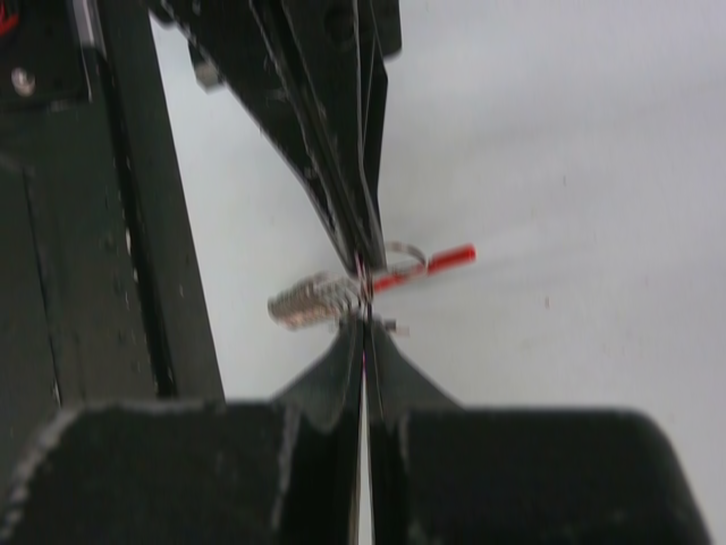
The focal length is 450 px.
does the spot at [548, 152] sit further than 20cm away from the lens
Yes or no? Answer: yes
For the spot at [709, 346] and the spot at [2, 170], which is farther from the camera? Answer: Farther: the spot at [709, 346]
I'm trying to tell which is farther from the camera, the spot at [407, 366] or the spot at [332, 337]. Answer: The spot at [332, 337] sits farther back.
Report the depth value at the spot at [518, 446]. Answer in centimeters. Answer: The spot at [518, 446] sits about 3.3cm away.
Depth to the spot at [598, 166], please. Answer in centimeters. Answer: Somewhere near 35.9cm.
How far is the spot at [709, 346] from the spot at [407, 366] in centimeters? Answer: Just about 36.9cm.
